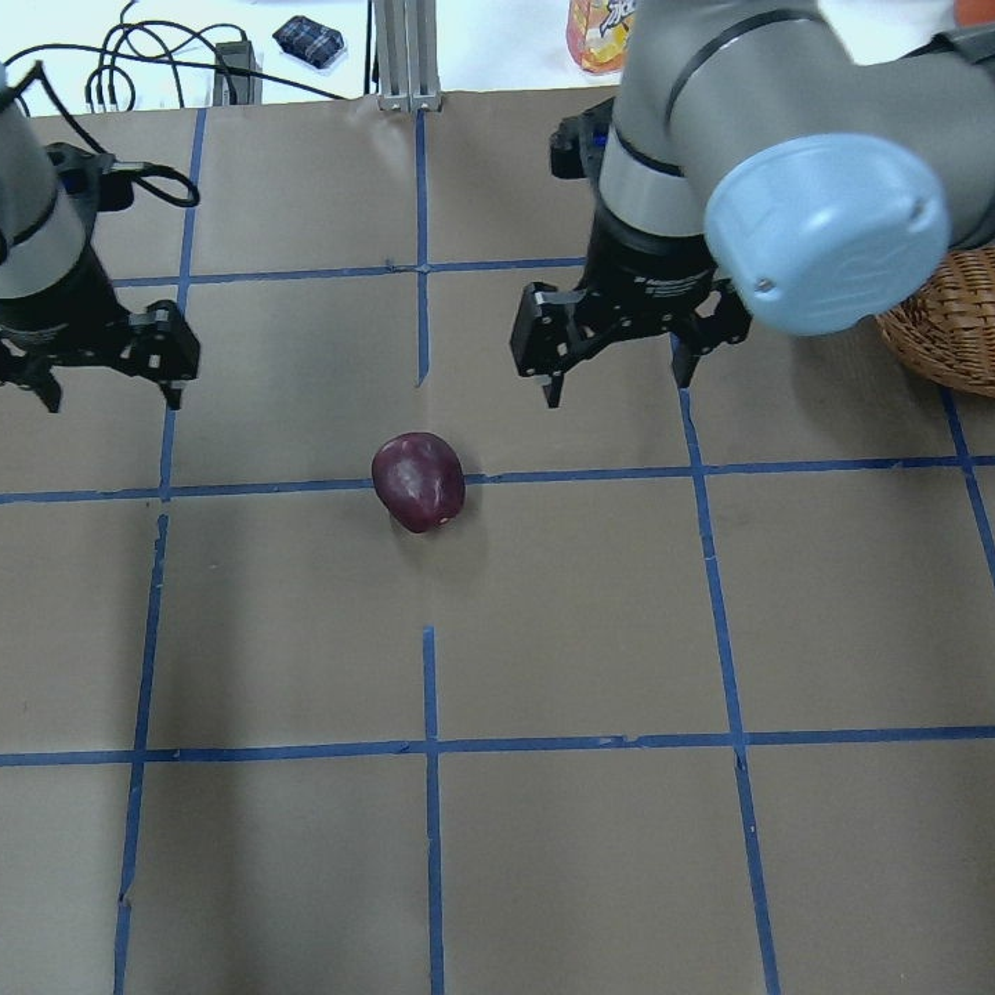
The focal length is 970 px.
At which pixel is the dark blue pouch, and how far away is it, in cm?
(311, 43), 120.9 cm
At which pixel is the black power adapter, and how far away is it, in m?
(238, 76), 1.172 m
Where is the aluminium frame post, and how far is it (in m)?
(405, 31), 0.977 m
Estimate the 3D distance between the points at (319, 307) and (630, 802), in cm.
55.0
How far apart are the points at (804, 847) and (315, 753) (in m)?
0.388
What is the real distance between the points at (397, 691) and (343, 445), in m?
0.238
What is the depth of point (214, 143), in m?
1.069
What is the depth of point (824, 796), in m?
0.753
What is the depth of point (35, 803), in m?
0.781
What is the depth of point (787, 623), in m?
0.813
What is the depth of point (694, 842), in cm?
74.6
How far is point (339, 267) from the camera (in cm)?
98.9
